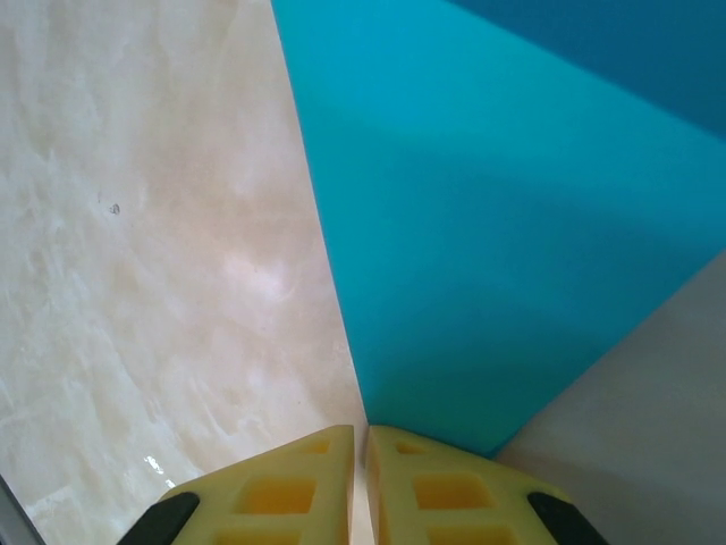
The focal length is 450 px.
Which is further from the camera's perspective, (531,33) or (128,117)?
(128,117)

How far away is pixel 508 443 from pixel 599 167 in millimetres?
47

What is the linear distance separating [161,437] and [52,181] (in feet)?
0.330

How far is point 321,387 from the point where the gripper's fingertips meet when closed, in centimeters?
1.6

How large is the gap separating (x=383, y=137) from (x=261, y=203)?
35 mm

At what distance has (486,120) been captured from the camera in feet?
0.235

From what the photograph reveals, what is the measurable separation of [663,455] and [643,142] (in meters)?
0.045

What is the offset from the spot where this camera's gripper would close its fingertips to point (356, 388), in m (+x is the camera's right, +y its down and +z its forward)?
(-0.002, -0.012, 0.001)

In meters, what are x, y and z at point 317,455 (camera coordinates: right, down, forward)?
(-0.008, 0.030, 0.075)

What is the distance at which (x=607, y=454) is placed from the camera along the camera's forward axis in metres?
0.068

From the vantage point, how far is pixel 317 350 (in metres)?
0.099

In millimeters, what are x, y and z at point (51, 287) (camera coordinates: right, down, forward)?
(-121, 4, 171)

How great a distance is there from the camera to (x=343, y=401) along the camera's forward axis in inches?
3.80

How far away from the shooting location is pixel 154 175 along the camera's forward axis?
125 millimetres

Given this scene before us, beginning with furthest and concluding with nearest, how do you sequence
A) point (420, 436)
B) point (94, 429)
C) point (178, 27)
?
1. point (94, 429)
2. point (178, 27)
3. point (420, 436)

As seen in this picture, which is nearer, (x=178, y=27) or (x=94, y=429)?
(x=178, y=27)

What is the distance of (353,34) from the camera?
0.082 meters

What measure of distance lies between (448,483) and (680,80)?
0.066m

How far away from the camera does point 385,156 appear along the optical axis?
3.24 inches

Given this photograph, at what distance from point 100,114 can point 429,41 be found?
0.113m

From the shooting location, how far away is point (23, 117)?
167 mm

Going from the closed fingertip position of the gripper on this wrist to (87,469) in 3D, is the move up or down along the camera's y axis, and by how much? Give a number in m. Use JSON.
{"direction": "down", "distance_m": 0.040}

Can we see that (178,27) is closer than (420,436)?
No

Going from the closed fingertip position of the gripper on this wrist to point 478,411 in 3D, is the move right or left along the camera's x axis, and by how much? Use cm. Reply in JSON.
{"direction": "right", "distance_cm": 2.0}

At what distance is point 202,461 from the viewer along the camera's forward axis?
0.422ft

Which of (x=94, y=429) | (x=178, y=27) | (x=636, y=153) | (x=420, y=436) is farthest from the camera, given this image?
(x=94, y=429)

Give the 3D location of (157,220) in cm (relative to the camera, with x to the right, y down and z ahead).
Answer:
(-5.9, -1.6, 12.7)
